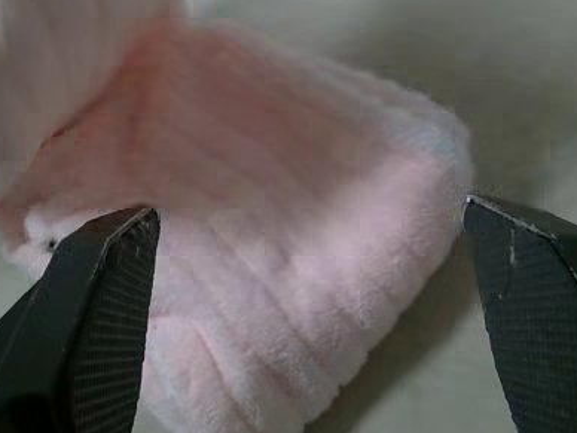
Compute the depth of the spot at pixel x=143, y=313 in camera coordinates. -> approximately 3.5in
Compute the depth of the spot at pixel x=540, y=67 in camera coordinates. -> approximately 8.2in
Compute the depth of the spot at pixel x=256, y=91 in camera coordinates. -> approximately 8.5in
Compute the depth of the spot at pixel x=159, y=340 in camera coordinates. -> approximately 6.7in
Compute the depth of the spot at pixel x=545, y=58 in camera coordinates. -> approximately 8.3in
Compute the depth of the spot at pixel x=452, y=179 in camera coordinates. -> approximately 6.7in
